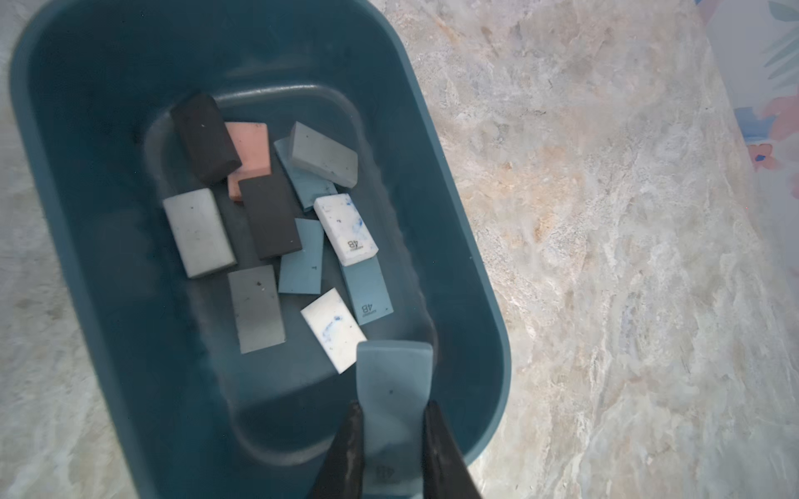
estimated width of the black eraser at column 198, row 120 (cm) = 2.5
distance from camera to the pink eraser at column 248, row 134 (cm) = 17.3
the pale blue eraser at column 364, row 281 depth (from camera) (cm) = 18.3
